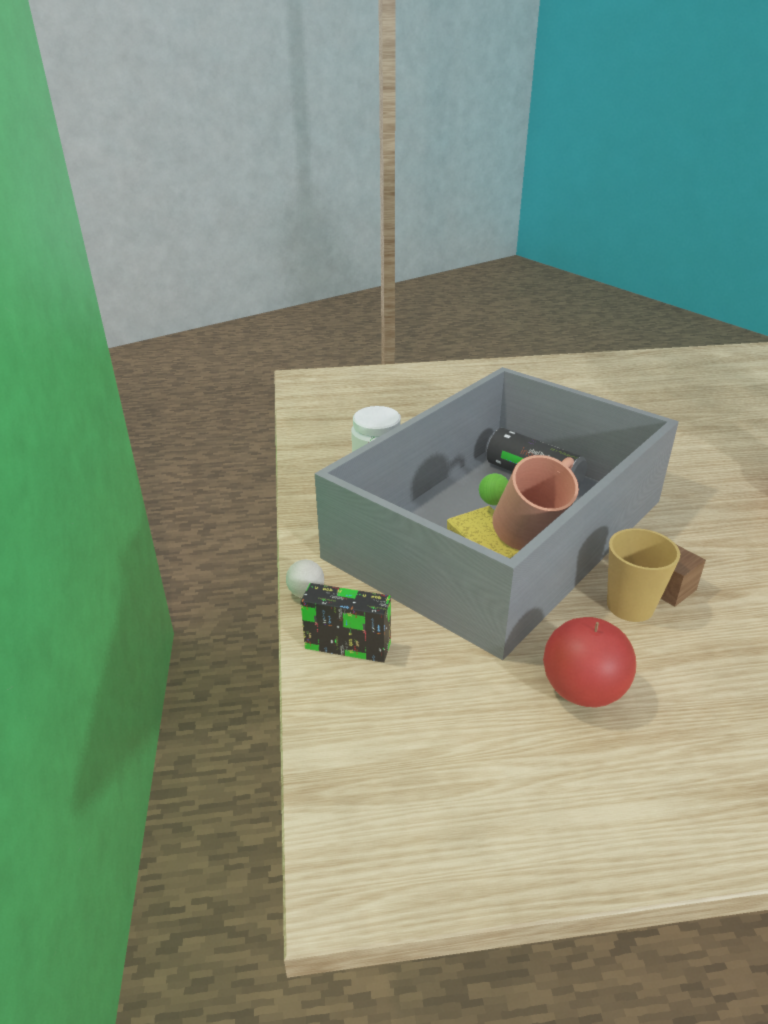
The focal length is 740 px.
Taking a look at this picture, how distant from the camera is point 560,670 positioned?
66.9 cm

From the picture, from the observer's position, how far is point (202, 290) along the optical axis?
321.3cm

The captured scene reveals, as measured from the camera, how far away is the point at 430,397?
1250 mm

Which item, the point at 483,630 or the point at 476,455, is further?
the point at 476,455

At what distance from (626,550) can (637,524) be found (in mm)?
151

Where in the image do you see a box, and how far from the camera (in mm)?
(346, 622), 727 mm

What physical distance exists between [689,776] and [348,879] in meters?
0.30

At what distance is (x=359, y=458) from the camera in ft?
2.82

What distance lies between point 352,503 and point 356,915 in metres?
0.40

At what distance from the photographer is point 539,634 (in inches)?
30.70

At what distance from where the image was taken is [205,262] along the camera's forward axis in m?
3.16

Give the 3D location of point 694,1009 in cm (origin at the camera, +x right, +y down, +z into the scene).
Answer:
(44.2, 70.9, 105.0)

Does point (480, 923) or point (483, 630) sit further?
point (483, 630)

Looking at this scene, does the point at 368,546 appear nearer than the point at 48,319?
Yes

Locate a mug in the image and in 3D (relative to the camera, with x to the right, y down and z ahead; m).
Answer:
(541, 490), at (0.184, -0.025, 0.859)

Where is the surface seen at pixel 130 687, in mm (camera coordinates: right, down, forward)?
(-435, 301, 1265)

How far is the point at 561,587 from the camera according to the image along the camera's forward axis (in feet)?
2.65

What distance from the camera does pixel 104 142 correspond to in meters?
2.73

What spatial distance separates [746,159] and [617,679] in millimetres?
3084
